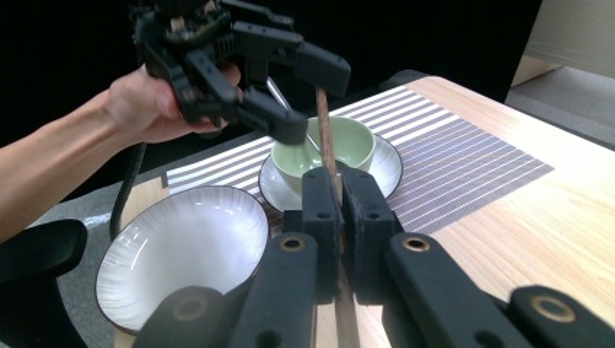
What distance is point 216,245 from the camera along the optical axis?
361mm

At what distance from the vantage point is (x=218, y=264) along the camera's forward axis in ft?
1.12

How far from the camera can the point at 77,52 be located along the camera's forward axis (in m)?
1.00

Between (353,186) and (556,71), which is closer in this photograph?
(353,186)

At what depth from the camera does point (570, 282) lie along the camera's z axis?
27.6 cm

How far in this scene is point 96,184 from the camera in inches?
52.19

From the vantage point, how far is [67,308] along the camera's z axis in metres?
1.10

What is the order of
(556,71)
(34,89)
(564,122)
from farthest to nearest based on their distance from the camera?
(556,71) > (564,122) > (34,89)

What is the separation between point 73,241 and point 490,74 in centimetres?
153.3

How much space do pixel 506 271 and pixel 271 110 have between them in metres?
0.27

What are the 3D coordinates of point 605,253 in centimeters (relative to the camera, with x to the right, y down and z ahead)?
(27.8, 7.3, 29.1)

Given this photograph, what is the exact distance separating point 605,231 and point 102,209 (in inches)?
65.16

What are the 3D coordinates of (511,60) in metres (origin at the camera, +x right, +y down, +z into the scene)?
(0.814, -0.452, 1.238)

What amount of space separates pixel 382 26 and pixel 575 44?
0.81 meters

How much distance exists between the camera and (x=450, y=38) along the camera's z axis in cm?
145.7

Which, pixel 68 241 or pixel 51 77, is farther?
pixel 51 77

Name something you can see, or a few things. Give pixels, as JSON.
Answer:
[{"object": "small green bowl", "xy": [338, 150]}]

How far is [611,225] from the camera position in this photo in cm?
31.1
